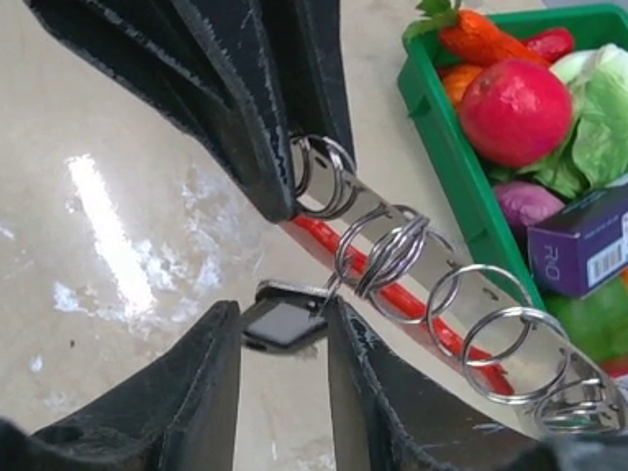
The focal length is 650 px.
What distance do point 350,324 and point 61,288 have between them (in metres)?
0.367

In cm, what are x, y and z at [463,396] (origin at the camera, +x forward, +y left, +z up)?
(49.2, -11.2, -12.1)

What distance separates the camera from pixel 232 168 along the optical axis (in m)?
0.160

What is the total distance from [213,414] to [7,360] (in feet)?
1.226

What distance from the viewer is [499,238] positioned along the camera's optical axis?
1.583ft

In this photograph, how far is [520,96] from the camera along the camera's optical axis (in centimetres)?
46.8

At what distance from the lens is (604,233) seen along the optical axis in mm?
448

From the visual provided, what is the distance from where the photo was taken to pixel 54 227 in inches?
18.00

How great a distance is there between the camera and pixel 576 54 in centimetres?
58.2

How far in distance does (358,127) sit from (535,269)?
195 millimetres

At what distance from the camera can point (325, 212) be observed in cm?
15.8

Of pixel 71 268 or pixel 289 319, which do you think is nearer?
pixel 289 319

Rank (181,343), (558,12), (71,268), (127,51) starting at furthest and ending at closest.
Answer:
(558,12), (71,268), (127,51), (181,343)

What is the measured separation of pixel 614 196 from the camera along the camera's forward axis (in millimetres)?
474

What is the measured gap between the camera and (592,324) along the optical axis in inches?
18.44

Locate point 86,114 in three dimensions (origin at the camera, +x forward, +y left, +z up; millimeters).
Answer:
(500, 179, 95)

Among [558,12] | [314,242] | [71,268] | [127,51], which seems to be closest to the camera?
[127,51]

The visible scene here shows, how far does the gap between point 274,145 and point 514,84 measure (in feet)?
1.224

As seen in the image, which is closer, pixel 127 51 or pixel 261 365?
pixel 127 51

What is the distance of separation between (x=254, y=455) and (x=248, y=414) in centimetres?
2.7

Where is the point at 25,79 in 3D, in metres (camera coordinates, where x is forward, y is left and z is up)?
(0.497, 0.228, 0.123)

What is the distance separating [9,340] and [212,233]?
16.0 cm

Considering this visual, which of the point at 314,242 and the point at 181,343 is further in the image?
the point at 314,242
